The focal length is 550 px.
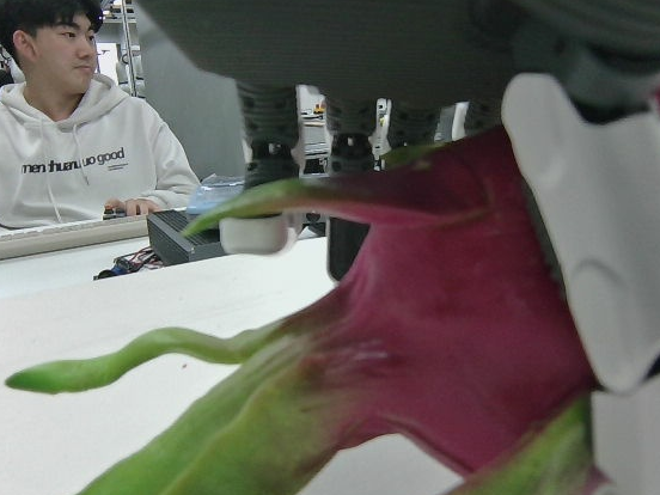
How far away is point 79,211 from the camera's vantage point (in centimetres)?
125.8

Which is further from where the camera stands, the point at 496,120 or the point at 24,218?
the point at 24,218

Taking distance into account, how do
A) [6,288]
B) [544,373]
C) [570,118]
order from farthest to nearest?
[6,288], [544,373], [570,118]

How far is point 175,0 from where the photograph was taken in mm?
81

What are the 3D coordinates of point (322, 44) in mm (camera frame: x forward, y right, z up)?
(85, -1, 31)

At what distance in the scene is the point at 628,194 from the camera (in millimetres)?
67

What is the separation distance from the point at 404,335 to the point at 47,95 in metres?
1.341

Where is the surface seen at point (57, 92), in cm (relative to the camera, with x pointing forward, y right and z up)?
(124.2, -60.2, 34.4)

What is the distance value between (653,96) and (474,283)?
0.047m

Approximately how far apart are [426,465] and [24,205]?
124.2 cm

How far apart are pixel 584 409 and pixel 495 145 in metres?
0.050

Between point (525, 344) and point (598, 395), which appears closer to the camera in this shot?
point (598, 395)

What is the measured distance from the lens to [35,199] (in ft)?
4.049

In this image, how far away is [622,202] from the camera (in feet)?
0.222

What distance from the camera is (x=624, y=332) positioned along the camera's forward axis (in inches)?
2.69

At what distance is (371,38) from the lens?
3.28 inches

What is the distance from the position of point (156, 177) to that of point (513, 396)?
1.385 metres

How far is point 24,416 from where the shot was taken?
270 millimetres

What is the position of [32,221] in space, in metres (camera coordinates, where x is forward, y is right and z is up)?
(1.237, -0.651, 0.057)

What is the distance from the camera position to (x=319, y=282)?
427 mm

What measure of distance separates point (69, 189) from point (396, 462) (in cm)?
122.4

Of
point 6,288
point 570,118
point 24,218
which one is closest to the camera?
point 570,118

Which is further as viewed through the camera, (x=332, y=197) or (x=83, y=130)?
(x=83, y=130)
